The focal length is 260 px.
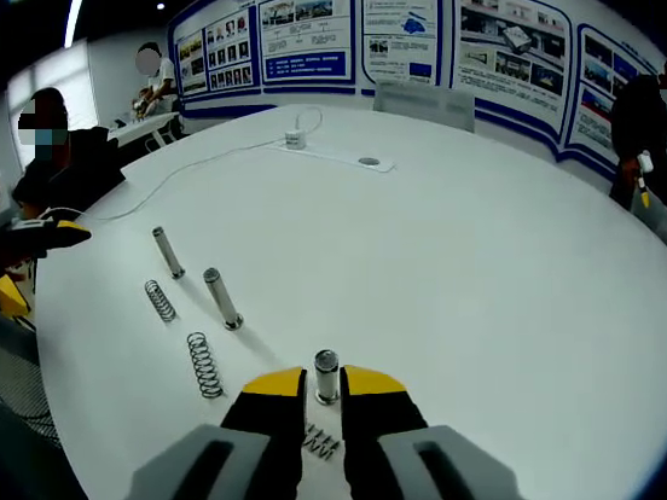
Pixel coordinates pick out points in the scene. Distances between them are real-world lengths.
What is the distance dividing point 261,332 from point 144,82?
192.53 inches

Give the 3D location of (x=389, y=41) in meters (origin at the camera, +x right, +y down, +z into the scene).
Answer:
(0.475, -1.688, 1.513)

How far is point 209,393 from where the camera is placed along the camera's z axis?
5.54 inches

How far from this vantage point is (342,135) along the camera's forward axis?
23.61 inches

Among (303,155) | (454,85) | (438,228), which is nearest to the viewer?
(438,228)

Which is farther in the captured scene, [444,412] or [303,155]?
[303,155]

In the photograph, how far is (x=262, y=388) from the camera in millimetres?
85

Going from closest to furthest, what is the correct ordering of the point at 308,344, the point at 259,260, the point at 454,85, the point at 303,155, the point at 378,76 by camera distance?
the point at 308,344 → the point at 259,260 → the point at 303,155 → the point at 454,85 → the point at 378,76

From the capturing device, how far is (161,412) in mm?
124

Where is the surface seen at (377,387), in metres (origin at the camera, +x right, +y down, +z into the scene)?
(0.017, 0.052, 0.086)

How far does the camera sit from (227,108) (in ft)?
9.656

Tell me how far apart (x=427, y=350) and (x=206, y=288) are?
0.202m

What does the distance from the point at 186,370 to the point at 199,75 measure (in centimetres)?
425.2

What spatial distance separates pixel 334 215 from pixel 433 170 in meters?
0.246

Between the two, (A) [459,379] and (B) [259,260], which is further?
(B) [259,260]

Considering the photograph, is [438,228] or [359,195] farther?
[359,195]

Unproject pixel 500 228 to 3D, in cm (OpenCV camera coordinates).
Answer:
(23.2, -2.9, 29.7)

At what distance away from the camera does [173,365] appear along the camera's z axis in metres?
0.155

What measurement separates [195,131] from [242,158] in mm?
4387

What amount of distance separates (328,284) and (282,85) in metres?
2.830

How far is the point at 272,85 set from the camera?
7.782ft

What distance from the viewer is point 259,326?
191mm

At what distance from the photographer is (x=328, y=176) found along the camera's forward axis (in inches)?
15.76
